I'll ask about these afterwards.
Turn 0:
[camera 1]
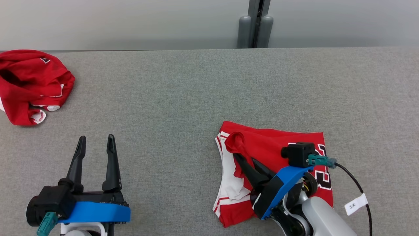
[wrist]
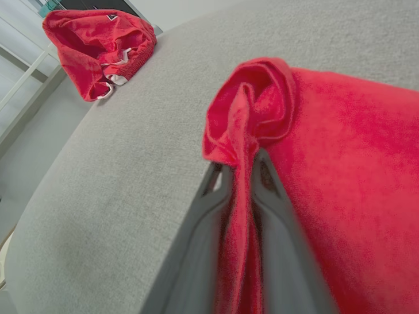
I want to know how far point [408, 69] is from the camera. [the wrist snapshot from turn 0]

0.147 m

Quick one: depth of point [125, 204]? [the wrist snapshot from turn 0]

0.268 m

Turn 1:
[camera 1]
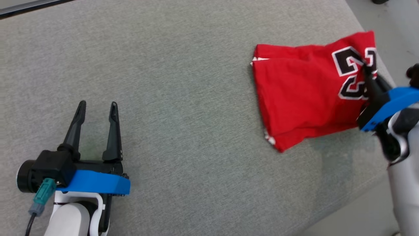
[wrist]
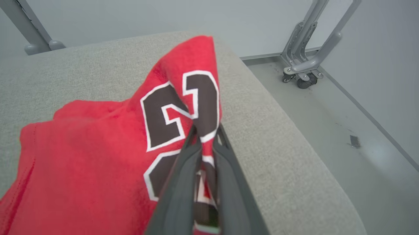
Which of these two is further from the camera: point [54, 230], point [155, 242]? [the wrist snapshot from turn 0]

point [54, 230]

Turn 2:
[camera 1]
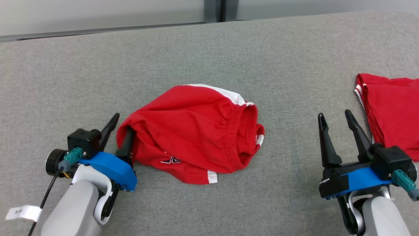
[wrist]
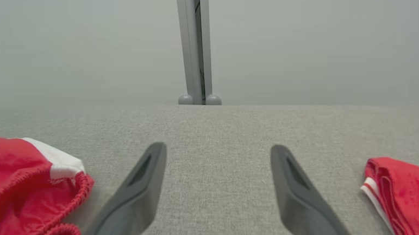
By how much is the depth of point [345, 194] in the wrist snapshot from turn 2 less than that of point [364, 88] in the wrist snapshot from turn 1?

0.412 m

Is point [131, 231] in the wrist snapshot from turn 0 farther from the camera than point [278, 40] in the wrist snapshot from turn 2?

no

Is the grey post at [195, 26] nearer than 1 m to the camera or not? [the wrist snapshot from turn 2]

yes

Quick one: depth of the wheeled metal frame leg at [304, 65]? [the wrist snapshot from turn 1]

0.771 m

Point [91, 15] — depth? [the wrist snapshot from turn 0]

0.453 m

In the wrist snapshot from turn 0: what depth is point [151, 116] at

0.327 m

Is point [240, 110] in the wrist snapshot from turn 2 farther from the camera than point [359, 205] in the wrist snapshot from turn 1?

no

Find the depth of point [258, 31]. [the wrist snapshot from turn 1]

0.721 m

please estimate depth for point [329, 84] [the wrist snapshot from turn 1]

0.753 m

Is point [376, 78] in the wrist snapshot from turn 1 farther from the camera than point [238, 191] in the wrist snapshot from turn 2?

yes

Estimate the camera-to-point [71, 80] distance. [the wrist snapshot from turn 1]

0.221 m

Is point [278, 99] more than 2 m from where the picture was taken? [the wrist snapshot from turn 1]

no

